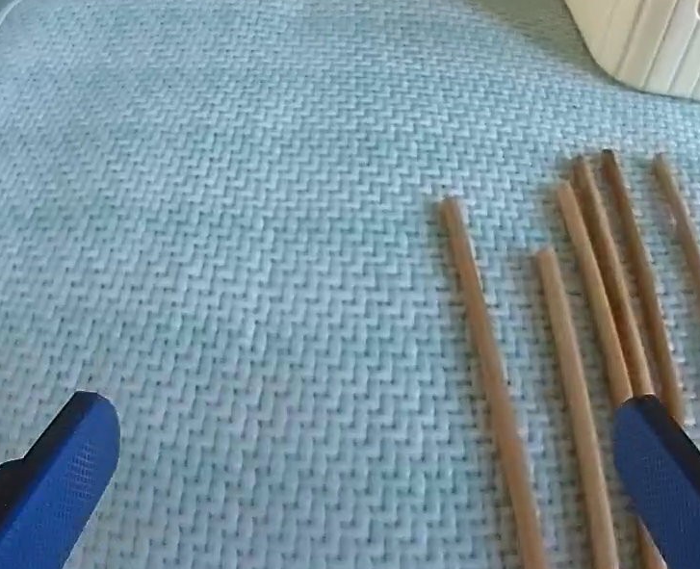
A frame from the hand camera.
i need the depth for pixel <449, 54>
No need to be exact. Close to 27 cm.
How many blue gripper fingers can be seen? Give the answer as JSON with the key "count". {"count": 2}
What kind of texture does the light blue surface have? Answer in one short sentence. It has a woven-looking zigzag texture.
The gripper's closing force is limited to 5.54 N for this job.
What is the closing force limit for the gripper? 5.54 N
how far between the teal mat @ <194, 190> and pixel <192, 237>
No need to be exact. Approximately 2 cm.
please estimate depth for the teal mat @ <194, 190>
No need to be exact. Somewhere near 22 cm.
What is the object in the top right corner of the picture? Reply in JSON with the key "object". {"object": "cream plastic item with a ridged side and a rounded corner"}
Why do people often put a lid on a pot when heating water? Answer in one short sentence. A lid keeps the heat in, so the water boils faster.
